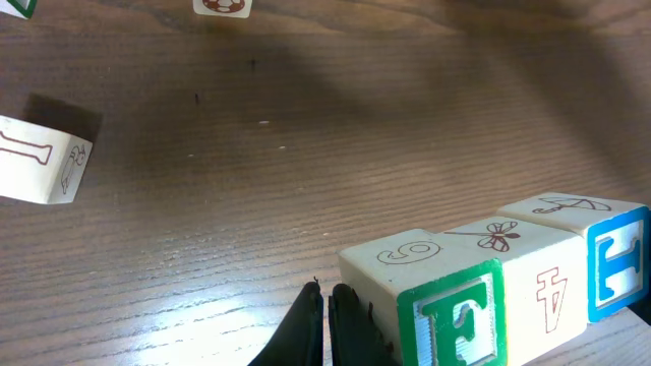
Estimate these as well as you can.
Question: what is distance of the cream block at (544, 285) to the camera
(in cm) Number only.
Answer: 8.3

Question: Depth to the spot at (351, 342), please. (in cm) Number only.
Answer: 6.2

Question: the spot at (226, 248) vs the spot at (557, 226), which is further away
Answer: spot at (226, 248)

